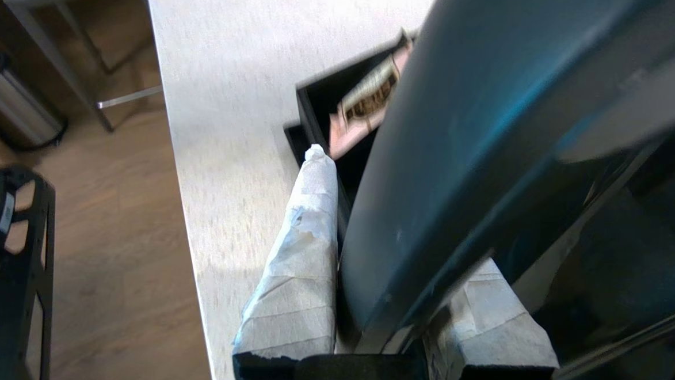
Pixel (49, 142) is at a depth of 1.36 meters.
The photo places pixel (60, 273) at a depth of 1.12 meters.
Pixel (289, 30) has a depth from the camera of 0.46 meters.
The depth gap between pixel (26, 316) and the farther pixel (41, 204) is 0.06 meters.
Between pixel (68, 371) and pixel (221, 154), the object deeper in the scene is pixel (68, 371).
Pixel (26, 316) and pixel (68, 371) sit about 0.89 meters from each other.
